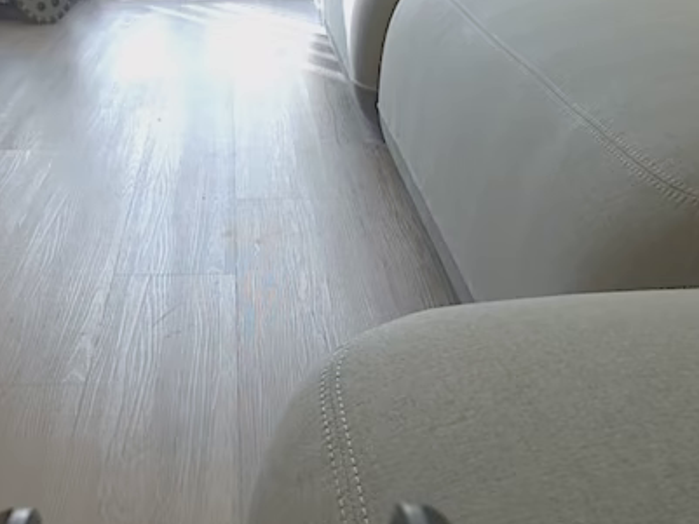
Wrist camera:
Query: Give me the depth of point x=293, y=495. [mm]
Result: 362 mm.
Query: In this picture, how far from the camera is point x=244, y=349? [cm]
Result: 107.7 cm.
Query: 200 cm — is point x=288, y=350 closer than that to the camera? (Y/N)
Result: Y.
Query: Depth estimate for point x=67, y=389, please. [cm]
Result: 97.3 cm.
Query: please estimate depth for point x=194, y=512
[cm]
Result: 79.5 cm.
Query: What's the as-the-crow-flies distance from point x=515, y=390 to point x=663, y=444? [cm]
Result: 6.0 cm.
